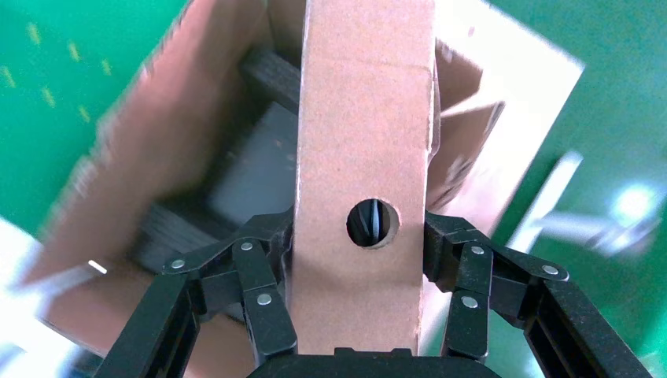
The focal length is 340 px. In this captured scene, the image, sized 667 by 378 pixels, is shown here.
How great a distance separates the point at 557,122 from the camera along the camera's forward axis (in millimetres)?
571

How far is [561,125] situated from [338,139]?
59.0 centimetres

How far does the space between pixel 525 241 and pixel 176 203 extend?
0.57m

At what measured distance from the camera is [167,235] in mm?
451

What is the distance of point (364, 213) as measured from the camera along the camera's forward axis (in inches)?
5.34

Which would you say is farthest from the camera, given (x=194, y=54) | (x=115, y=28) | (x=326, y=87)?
(x=115, y=28)

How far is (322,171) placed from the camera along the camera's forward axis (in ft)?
0.42

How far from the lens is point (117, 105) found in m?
0.51

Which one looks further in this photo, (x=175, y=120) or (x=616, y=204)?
(x=616, y=204)

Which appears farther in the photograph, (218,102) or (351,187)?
(218,102)

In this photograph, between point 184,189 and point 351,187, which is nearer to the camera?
point 351,187

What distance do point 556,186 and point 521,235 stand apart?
4.01 inches

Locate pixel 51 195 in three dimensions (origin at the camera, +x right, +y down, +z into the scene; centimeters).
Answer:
(-43.3, 0.4, 51.7)

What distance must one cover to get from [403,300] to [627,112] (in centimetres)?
66.9

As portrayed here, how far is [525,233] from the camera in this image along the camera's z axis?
59.0 centimetres

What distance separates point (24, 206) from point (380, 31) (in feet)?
2.06

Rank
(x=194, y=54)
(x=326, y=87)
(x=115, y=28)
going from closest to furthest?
(x=326, y=87) → (x=194, y=54) → (x=115, y=28)

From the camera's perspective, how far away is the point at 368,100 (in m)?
0.13

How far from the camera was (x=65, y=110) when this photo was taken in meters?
0.51

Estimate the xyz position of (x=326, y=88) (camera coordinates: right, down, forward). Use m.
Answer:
(-0.004, -0.039, 0.129)

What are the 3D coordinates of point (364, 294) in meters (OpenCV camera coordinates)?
(0.011, 0.039, 0.130)

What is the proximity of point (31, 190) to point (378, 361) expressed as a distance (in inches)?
25.52

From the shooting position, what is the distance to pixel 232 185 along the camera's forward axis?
0.56 meters
